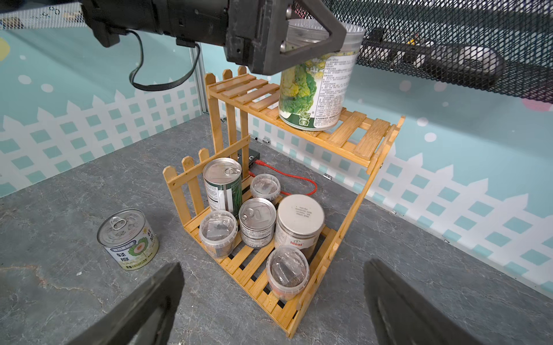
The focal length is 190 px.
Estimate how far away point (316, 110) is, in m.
0.225
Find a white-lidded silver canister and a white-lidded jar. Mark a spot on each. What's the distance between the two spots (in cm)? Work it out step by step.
White-lidded silver canister: pixel (258, 211), depth: about 40.1 cm
White-lidded jar: pixel (300, 213), depth: about 35.1 cm
Difference across the image: about 8.1 cm
Depth difference = 40.1 - 35.1 = 5.0 cm
Straight-line distance = sqrt(difference across the image^2 + depth difference^2) = sqrt(8.1^2 + 5.0^2) = 9.5 cm
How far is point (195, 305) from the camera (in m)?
0.342
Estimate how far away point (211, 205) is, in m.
0.413
